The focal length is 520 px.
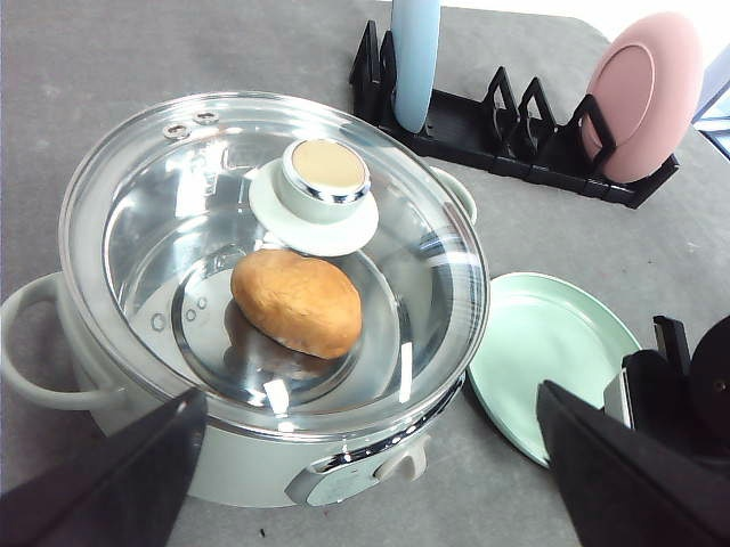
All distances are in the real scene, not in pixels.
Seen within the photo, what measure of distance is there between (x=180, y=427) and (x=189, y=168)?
268 mm

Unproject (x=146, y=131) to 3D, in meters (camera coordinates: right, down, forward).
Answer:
(-0.138, -0.084, 0.309)

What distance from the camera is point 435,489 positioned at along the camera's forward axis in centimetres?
39.3

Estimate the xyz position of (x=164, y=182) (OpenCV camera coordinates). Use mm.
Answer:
(-137, -57, 331)

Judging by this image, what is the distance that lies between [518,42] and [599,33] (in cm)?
27.4

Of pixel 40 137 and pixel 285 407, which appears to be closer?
pixel 285 407

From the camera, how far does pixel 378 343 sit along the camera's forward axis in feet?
1.309

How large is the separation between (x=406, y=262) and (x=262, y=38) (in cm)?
42.9

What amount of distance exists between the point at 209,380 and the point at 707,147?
95.0 centimetres

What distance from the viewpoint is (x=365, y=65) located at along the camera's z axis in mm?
609

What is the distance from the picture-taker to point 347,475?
278 millimetres

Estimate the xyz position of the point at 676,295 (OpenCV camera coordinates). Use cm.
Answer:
(36.4, 2.8, 63.9)

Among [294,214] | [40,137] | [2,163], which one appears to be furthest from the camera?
[40,137]

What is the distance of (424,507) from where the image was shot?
0.383m

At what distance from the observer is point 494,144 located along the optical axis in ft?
2.174

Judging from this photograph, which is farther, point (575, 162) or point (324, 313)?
point (575, 162)

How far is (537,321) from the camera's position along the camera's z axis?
0.531 meters

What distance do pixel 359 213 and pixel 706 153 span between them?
0.873 meters

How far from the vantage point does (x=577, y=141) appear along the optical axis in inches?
28.21

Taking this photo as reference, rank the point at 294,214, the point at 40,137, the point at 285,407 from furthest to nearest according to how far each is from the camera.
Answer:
the point at 40,137, the point at 285,407, the point at 294,214

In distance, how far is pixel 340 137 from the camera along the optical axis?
0.377 metres

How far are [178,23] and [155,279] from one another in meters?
0.415

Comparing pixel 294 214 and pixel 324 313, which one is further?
pixel 324 313
